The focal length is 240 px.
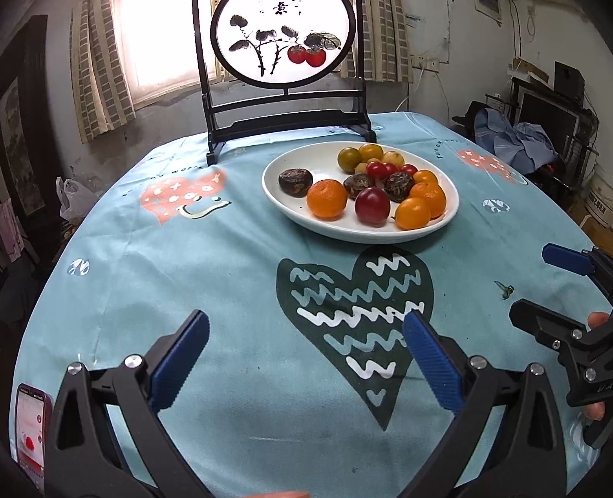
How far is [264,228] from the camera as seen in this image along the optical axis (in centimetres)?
27.1

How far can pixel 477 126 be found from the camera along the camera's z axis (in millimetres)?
845

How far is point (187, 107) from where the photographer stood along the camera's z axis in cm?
89.0

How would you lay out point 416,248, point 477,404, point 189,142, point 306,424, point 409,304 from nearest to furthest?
point 477,404
point 306,424
point 409,304
point 416,248
point 189,142

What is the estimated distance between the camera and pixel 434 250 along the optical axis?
9.14 inches

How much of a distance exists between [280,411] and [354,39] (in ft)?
1.927

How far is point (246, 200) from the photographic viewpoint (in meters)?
0.315

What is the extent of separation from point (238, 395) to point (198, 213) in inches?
9.46

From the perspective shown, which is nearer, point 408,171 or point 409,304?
point 409,304

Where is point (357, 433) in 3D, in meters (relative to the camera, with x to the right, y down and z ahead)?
(0.032, 0.118, 0.119)

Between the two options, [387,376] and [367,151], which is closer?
[387,376]

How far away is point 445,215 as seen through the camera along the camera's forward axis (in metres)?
0.237

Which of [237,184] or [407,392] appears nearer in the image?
[407,392]

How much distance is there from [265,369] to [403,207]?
199 millimetres

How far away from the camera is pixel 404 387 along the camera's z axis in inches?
5.46

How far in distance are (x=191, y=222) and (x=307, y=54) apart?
1.333ft

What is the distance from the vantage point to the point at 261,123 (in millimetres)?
477

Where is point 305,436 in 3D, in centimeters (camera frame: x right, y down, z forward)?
(0.0, 12.0, 12.0)

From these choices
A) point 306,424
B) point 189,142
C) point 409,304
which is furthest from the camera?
point 189,142

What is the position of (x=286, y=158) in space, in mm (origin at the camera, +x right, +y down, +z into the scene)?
(-31, -137, 348)

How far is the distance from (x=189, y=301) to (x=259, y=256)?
83 millimetres

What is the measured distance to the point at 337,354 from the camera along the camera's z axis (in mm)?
165

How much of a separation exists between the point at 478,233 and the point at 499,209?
2.57 inches
